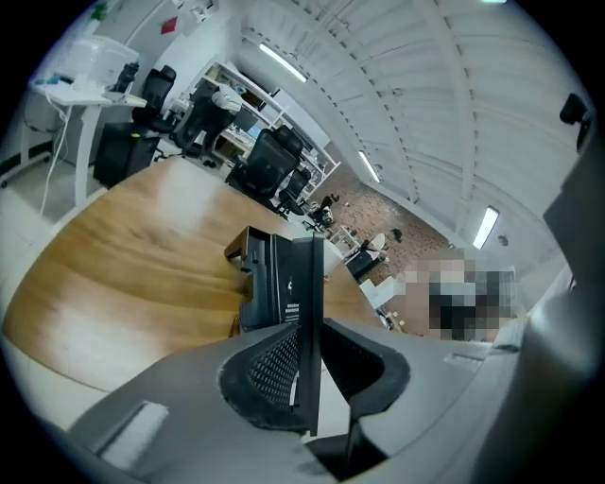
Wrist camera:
range to pixel (x=371, y=296): 267 cm
pixel (x=400, y=154) vs pixel (x=340, y=112) nearer: pixel (x=400, y=154)
range to pixel (x=266, y=240): 21 cm
